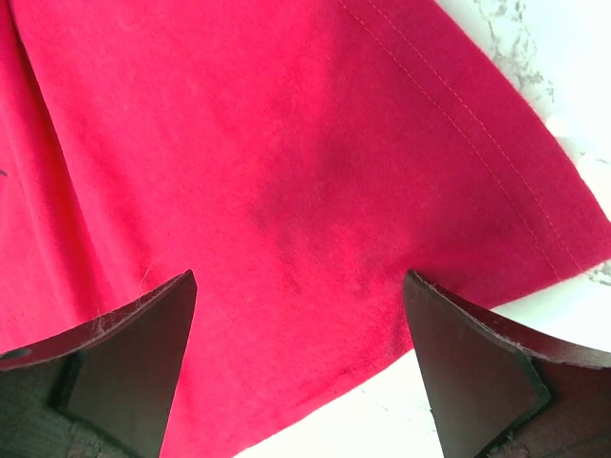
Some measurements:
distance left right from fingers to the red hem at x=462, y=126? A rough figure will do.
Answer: 6 centimeters to the right, approximately.
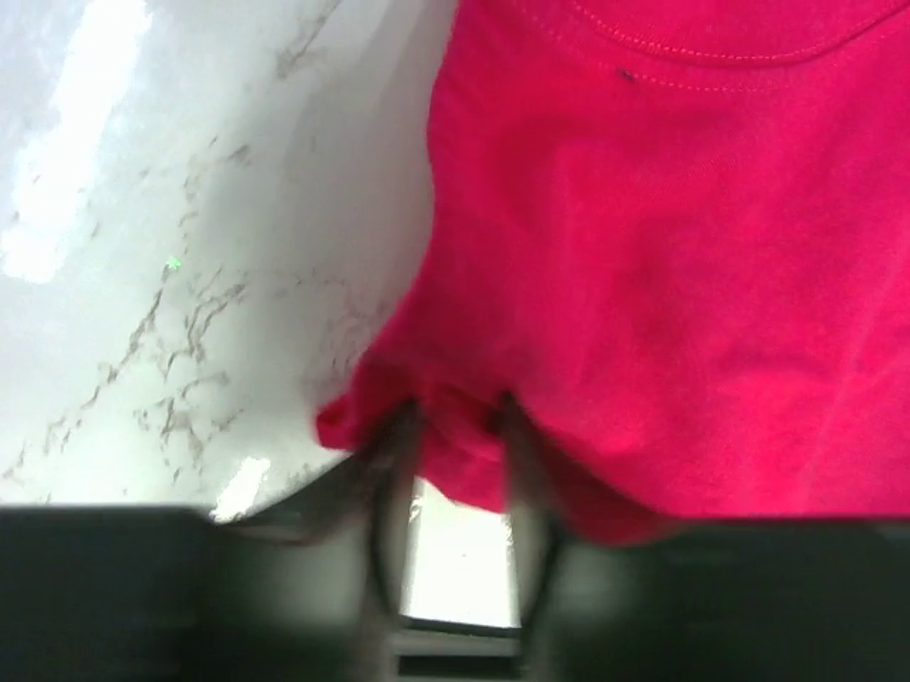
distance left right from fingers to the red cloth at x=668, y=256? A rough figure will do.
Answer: 5 centimeters to the right, approximately.
